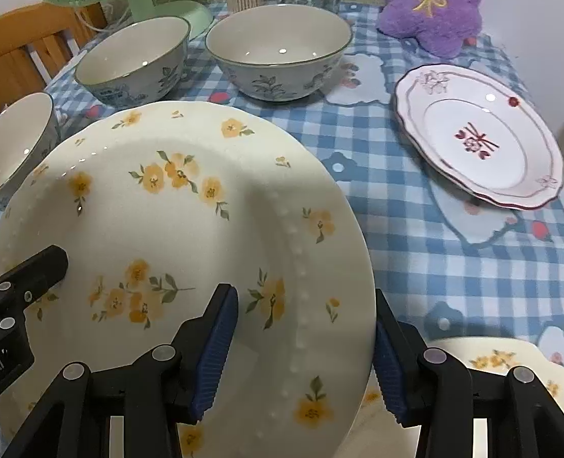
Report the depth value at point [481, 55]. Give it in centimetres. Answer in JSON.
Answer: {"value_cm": 32.7}
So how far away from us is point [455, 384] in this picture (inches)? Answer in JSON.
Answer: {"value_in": 2.4}
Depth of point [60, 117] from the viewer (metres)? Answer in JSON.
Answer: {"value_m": 0.305}
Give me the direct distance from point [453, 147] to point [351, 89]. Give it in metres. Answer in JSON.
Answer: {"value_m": 0.117}
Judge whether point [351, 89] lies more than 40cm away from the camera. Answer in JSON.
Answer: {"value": false}
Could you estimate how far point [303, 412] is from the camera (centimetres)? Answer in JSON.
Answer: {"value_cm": 8.6}
